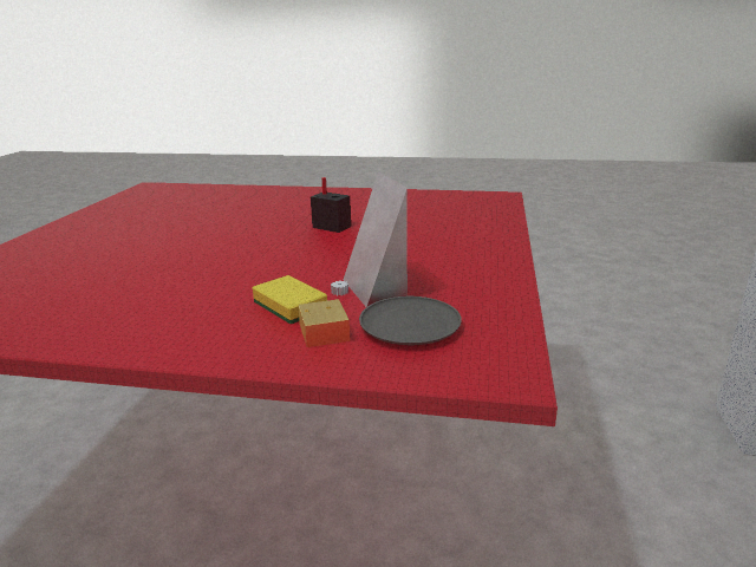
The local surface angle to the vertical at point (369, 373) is 90 deg.
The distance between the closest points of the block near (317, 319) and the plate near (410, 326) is 20 mm.
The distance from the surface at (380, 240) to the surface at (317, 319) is 179 mm.
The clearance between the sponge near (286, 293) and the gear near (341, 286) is 40 mm.
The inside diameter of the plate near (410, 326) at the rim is 141 mm.
